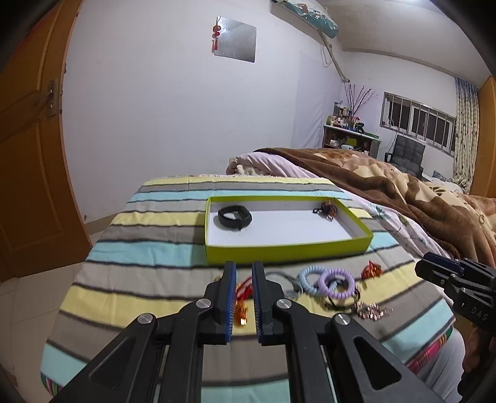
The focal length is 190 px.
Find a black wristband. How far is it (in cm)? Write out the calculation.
Position in the image: (240, 211)
Endpoints: (218, 217), (251, 217)
Span in the image = 251 − 218 = 33 px
Actual span ≈ 5.8 cm
Depth = focal length × actual span ÷ span in the image = 190 × 5.8 ÷ 33 = 33.4 cm
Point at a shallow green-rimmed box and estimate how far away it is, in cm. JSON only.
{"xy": [285, 231], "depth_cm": 33.3}
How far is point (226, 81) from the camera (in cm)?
120.7
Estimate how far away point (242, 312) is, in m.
0.19
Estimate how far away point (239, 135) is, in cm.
152.2
